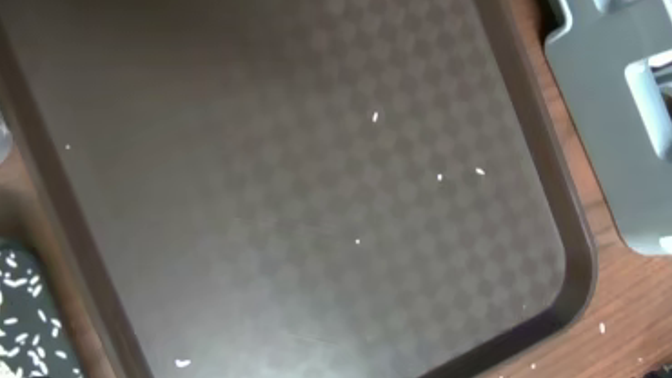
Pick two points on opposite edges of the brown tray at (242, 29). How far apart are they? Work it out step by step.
Real span ≈ 30.1 cm
Edge pixels: (47, 194), (506, 11)
Span in pixels = √((506 - 47)² + (194 - 11)²) = 494 px
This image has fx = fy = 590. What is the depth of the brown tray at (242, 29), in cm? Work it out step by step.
Depth = focal length × real span / span in pixels = 590 × 30.1 / 494 = 35.9 cm
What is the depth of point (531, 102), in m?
0.391
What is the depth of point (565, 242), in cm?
39.9
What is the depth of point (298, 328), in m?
0.350
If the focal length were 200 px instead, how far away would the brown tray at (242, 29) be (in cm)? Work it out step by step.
Depth = focal length × real span / span in pixels = 200 × 30.1 / 494 = 12.2 cm
